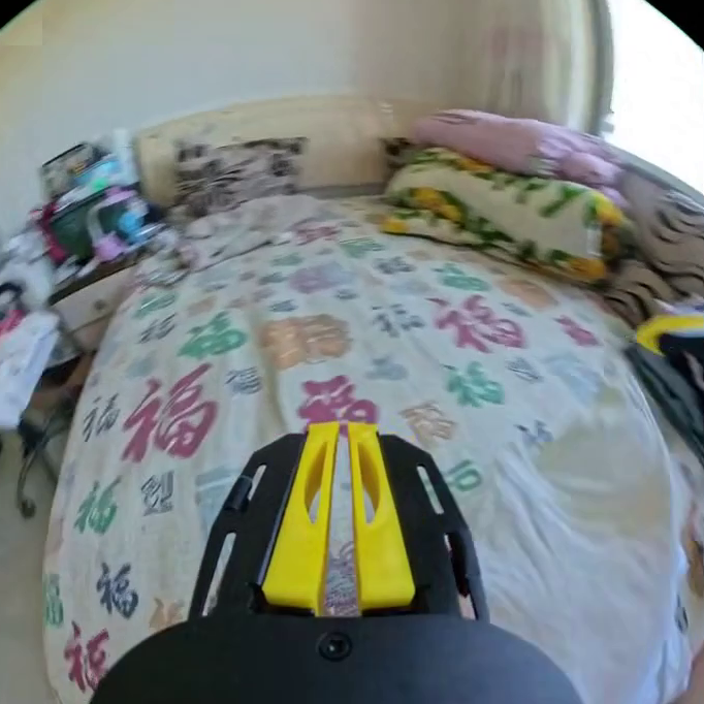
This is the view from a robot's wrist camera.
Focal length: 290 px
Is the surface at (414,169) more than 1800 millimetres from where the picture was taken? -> No
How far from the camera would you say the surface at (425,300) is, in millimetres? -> Roughly 691 millimetres from the viewpoint.
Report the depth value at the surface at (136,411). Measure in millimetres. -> Roughly 462 millimetres from the viewpoint.
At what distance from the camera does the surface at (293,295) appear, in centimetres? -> The camera is 72.3 centimetres from the surface at (293,295).
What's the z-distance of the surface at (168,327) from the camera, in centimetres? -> About 66.4 centimetres.
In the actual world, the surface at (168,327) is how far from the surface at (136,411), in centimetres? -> It's about 27.2 centimetres.
